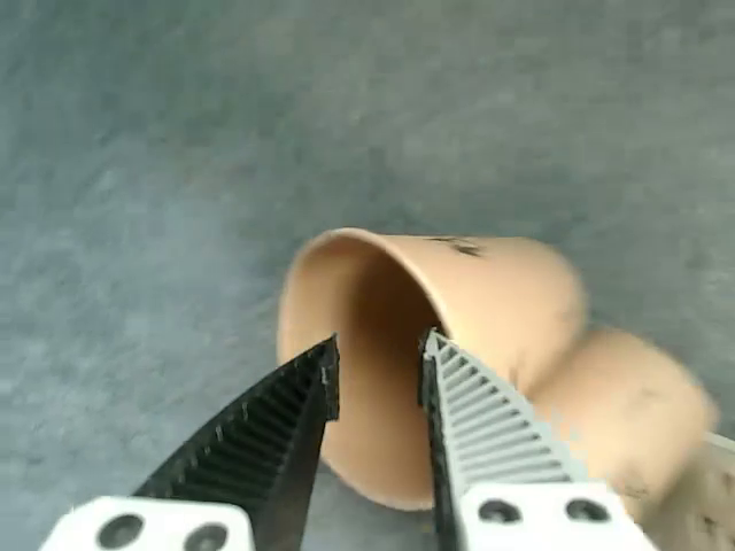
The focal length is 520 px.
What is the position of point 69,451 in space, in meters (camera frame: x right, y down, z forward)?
(-0.122, 0.072, 0.214)

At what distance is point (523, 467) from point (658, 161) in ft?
0.621

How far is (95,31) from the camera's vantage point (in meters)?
0.213

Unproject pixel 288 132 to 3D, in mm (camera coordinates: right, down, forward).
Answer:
(-32, -60, 217)

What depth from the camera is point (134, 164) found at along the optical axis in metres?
0.215

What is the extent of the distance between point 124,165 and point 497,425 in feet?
0.611

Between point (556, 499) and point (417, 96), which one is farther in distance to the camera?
point (417, 96)

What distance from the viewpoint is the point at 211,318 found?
0.215 meters

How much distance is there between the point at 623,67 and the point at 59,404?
27.6 centimetres

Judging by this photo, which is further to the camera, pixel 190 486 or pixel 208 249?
pixel 208 249

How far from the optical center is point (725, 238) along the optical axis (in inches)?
8.91

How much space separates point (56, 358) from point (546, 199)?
0.214 meters

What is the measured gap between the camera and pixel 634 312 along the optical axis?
0.221m

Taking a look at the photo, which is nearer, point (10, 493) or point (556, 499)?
point (556, 499)

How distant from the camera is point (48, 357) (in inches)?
8.41

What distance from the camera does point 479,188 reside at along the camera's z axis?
22.0 centimetres

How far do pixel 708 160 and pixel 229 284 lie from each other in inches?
8.36

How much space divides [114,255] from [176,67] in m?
0.082

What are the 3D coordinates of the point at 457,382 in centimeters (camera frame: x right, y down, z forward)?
(2.0, 2.3, 11.2)

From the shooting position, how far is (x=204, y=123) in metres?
0.216

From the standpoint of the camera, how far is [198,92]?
0.707 ft
